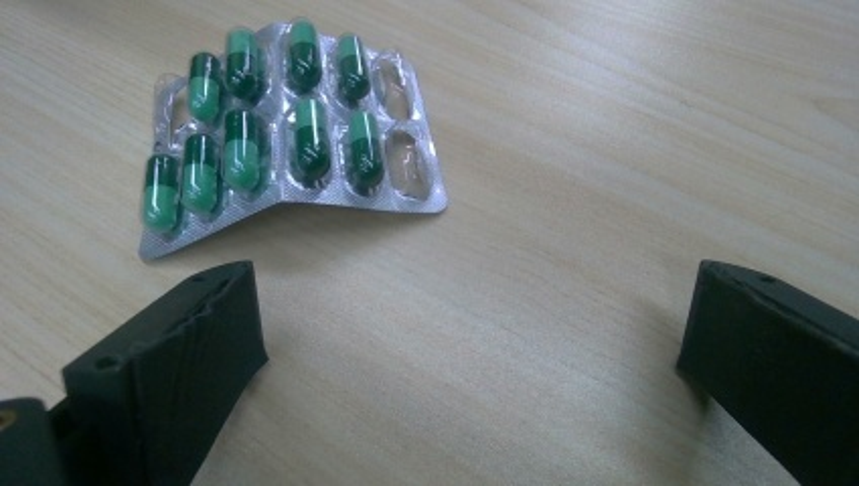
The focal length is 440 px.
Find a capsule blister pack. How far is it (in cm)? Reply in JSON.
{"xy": [290, 124], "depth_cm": 10.3}
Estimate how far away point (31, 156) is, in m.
0.123
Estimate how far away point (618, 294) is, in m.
0.104
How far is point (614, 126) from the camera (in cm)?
12.6
